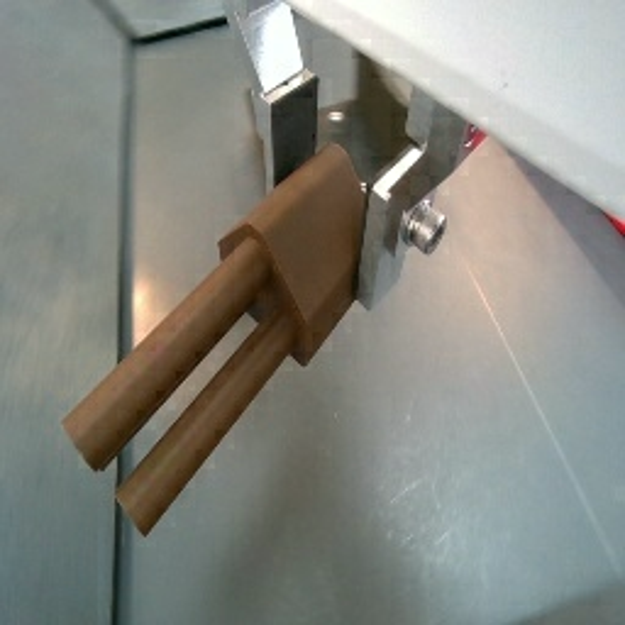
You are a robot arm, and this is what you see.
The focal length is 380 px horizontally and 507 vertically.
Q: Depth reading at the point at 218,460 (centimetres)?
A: Roughly 23 cm.
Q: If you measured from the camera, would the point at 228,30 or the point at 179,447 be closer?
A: The point at 179,447.
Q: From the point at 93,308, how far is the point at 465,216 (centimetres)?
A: Roughly 28 cm.
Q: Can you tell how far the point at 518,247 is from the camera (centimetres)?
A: Roughly 28 cm.
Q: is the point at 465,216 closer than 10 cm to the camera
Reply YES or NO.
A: NO.
